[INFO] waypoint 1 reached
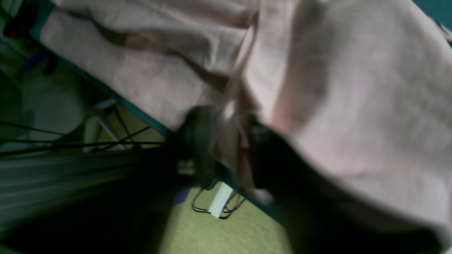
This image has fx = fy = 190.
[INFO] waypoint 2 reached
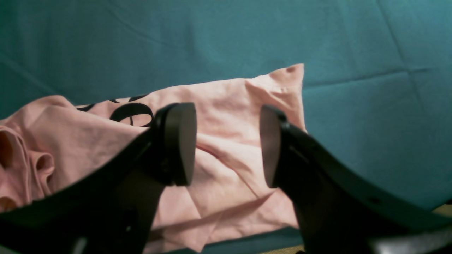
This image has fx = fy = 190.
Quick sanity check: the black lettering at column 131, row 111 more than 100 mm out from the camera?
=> yes
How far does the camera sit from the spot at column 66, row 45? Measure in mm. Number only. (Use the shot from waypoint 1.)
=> 279
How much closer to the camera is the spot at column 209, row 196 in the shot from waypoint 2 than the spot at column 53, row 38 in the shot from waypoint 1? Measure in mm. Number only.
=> 118
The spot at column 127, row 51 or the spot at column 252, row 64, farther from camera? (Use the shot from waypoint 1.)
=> spot at column 127, row 51
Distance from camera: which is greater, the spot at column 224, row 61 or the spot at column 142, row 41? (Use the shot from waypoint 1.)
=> spot at column 142, row 41
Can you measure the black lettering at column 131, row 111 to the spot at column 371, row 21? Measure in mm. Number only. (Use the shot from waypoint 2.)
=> 344
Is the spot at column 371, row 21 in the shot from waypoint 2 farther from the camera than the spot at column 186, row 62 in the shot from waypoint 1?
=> yes
